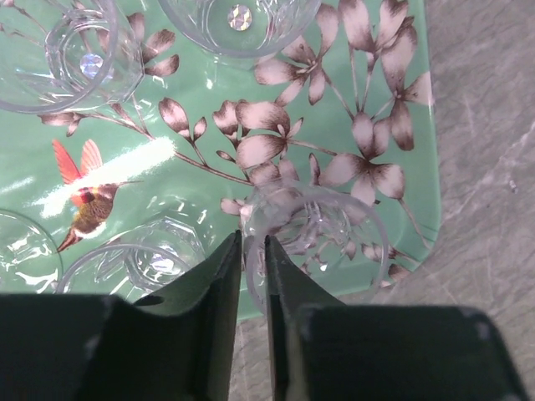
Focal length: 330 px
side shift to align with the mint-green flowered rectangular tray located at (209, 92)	1.1 in left
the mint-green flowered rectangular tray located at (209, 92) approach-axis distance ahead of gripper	3.5 in
